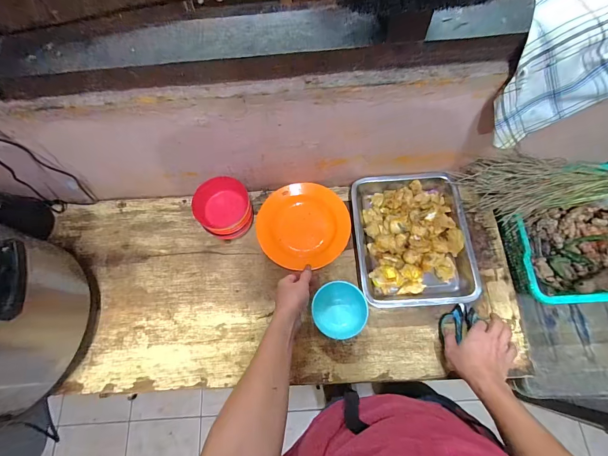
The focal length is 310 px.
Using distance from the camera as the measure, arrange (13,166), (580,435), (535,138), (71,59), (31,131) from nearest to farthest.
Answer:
(71,59) → (31,131) → (13,166) → (535,138) → (580,435)

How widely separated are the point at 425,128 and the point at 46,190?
0.872m

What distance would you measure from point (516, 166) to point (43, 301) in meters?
0.975

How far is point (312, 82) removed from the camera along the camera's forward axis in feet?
1.592

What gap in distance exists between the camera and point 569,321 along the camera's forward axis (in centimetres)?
70.9

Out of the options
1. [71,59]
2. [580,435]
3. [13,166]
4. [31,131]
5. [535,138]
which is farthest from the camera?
[580,435]

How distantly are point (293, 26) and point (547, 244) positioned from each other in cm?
74.1

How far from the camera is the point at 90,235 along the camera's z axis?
2.538 ft

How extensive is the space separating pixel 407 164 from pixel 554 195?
31.6 centimetres

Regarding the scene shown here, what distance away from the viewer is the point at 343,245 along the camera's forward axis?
70.5cm

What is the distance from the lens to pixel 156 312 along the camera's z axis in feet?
2.278

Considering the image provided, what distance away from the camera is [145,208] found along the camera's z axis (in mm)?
785

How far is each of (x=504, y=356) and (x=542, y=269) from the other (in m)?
0.291

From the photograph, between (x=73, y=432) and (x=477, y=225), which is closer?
(x=477, y=225)

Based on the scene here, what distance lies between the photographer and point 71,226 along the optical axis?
789 mm

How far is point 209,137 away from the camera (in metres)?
0.584

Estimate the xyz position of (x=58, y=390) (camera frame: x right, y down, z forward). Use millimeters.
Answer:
(-492, 327, 626)

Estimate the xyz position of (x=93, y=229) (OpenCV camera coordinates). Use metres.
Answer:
(-0.525, 0.004, 0.777)

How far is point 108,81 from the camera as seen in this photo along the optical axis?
1.565 feet

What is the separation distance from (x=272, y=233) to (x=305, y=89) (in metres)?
0.349

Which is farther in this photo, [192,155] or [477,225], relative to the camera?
[477,225]

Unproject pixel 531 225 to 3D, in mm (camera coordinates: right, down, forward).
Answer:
(548, -7, 751)

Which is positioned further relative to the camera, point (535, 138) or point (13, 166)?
point (535, 138)
